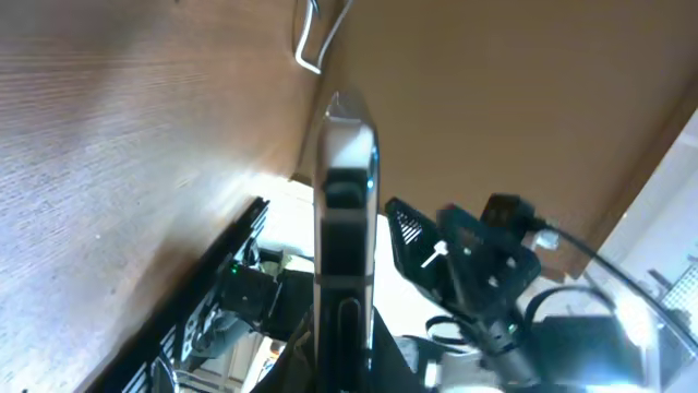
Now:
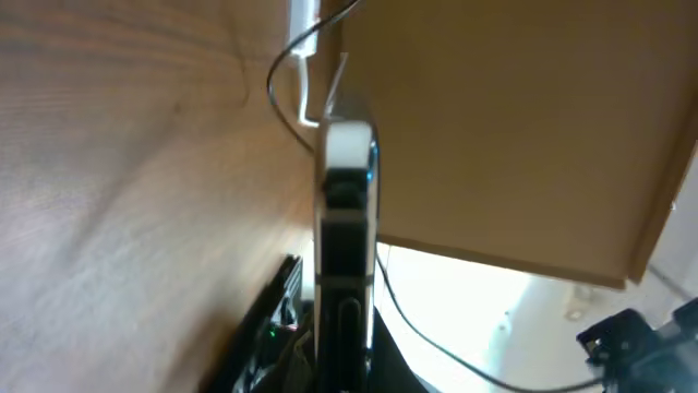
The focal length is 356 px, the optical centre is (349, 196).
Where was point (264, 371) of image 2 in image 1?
[219, 306]
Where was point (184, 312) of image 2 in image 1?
[150, 232]
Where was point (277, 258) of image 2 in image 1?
[248, 197]
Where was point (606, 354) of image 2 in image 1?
moved
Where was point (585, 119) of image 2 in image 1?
[569, 119]
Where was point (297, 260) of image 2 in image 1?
[266, 203]
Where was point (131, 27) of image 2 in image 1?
out of view
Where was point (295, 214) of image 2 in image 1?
[271, 157]
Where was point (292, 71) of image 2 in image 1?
[298, 0]
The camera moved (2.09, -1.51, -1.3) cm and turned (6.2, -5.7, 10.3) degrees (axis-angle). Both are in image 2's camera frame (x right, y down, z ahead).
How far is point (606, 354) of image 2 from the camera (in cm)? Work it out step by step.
Same point in image 1: it moved, so can't triangulate
Depth by eye: about 33.6 cm
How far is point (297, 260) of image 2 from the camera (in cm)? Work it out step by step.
Same point in image 1: (266, 203)
Lens distortion: small
Corrected for the turn = (266, 203) rotated by (-6.2, 5.7, -10.3) degrees = (308, 253)
Shift in x = 308 - 297 = 11 px
Pixels from centre = 308 - 349 = -41 px
Depth = (focal length * move right - pixels from centre * move ahead) / shift = (356 * 2.09 - (-41) * (-1.3)) / 11 = (744.04 - 53.3) / 11 = 690.74 / 11 = 62.8 cm
